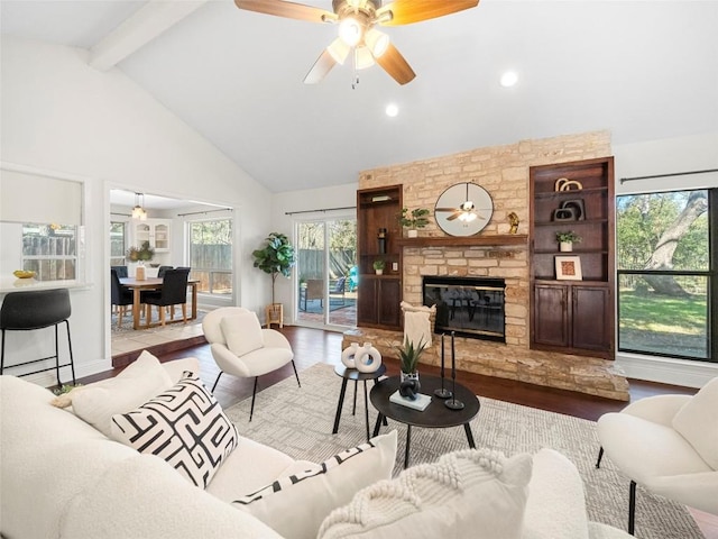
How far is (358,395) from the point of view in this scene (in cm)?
296

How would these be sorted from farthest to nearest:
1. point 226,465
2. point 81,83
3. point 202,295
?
point 202,295 > point 81,83 > point 226,465

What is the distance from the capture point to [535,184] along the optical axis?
3.71 metres

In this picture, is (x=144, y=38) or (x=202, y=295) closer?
(x=144, y=38)

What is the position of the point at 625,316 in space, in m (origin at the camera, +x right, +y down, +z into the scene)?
(3.04, 0.53, 3.47)

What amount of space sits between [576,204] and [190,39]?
4.53m

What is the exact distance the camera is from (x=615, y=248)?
329cm

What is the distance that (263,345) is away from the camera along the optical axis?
3006 millimetres

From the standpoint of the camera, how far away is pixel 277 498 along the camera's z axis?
2.46 feet

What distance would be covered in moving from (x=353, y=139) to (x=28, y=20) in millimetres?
3219

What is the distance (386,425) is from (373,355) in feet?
1.79

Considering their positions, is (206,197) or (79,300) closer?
(79,300)

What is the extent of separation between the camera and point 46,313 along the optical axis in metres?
2.77

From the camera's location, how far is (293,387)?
3059 mm

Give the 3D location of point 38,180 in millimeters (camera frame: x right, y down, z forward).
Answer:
(-3215, -895, 3055)

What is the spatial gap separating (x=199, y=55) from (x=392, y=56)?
8.09 feet

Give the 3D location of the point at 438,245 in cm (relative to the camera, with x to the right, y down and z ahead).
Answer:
(103, -31, 396)

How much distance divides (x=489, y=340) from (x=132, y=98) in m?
5.36

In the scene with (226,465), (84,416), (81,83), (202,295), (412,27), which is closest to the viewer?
(84,416)

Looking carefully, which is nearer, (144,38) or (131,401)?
(131,401)

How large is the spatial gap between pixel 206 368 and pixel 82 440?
9.85ft

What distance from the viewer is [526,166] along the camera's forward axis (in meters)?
3.62

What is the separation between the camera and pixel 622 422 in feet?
5.48
